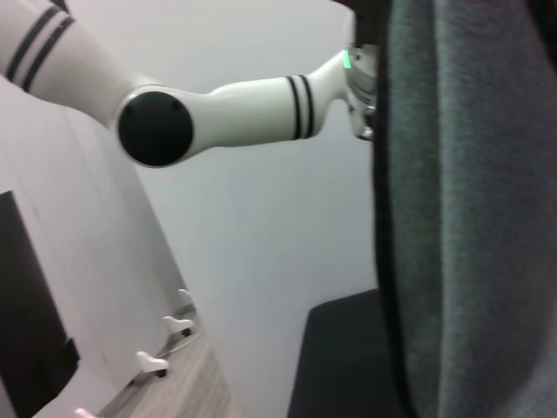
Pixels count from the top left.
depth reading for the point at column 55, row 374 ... 2.9 ft
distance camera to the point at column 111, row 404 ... 7.7 ft
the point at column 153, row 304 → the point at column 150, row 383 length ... 1.5 ft
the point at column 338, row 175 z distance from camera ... 2.4 ft
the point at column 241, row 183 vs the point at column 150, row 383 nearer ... the point at column 241, row 183
